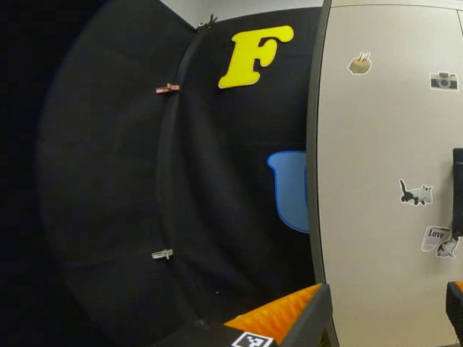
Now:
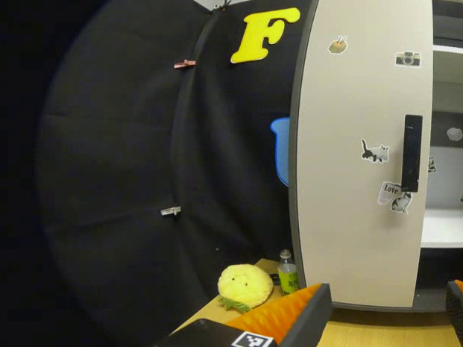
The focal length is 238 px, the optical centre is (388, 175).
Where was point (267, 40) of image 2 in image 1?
[258, 62]
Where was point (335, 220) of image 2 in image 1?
[372, 274]
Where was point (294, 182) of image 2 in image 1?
[317, 233]
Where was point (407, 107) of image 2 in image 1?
[449, 138]
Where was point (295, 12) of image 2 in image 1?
[289, 30]
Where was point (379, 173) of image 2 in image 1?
[422, 216]
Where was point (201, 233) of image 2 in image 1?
[198, 277]
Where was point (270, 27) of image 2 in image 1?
[261, 47]
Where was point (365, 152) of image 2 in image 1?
[404, 195]
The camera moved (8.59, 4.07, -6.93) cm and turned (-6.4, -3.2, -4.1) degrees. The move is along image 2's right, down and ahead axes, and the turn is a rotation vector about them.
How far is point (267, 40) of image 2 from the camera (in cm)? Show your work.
Same point in image 1: (258, 62)
Lens distortion: too large to triangulate
Estimated depth ≈ 73.0 cm
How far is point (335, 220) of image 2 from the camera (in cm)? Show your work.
Same point in image 1: (372, 274)
Lens distortion: too large to triangulate
Estimated depth ≈ 45.0 cm
